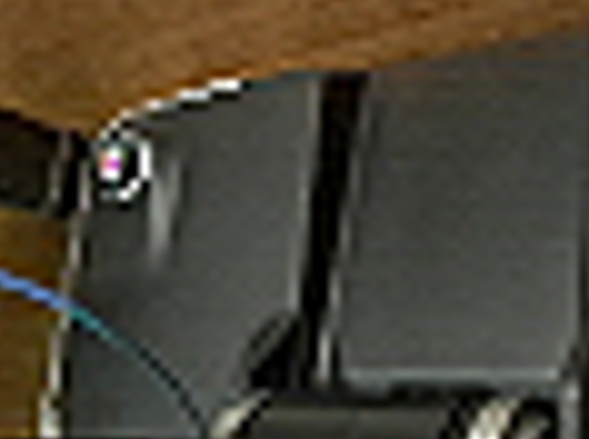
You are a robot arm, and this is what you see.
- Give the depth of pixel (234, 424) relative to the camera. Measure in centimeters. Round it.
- 47 cm
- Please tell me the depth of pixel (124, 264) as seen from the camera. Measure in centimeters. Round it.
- 70 cm
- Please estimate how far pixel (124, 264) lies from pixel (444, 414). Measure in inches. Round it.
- 14 in
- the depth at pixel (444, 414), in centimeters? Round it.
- 42 cm
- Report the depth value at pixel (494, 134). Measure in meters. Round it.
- 0.60 m
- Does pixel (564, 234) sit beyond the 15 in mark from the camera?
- yep
